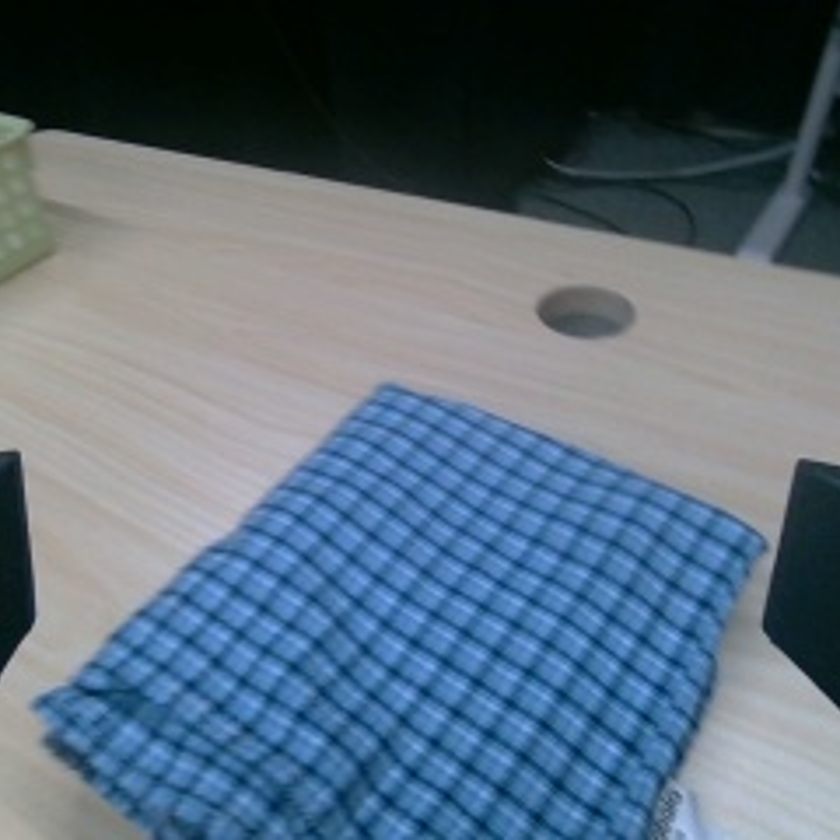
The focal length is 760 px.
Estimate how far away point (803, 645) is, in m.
0.09
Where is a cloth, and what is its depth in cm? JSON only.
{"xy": [421, 638], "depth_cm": 23.6}
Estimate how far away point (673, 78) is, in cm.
204.9
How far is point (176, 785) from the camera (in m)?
0.20
